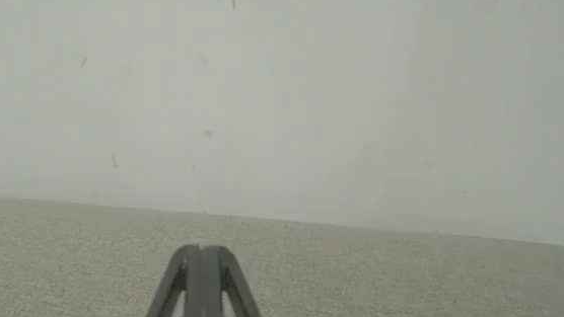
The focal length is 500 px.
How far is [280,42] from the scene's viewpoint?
585 millimetres

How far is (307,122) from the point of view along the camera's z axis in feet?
2.018

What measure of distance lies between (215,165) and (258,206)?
0.077 meters

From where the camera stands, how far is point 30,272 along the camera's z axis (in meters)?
0.335

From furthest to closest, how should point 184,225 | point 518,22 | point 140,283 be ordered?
point 518,22, point 184,225, point 140,283

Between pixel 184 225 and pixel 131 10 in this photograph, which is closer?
pixel 184 225

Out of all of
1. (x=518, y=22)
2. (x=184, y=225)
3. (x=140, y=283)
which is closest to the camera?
(x=140, y=283)

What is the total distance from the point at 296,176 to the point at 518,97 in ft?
0.836

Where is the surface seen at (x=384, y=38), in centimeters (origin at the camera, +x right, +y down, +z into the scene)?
(10.7, -12.5, 58.2)

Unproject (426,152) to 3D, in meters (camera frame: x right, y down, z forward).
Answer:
(0.166, -0.005, 0.623)

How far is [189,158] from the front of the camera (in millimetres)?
635

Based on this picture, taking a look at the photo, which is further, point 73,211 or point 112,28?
point 112,28

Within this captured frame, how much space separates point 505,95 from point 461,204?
132 millimetres

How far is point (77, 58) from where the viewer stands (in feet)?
1.958

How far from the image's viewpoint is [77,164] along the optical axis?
0.645 metres

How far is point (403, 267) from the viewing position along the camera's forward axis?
410mm

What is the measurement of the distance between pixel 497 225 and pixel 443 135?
0.139m

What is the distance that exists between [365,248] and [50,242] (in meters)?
0.264

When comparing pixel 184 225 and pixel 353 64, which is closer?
pixel 184 225

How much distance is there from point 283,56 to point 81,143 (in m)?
0.278

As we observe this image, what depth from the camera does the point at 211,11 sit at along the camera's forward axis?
577 mm

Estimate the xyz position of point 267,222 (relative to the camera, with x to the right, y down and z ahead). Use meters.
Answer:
(-0.014, 0.059, 0.466)

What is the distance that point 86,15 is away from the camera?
0.581 meters
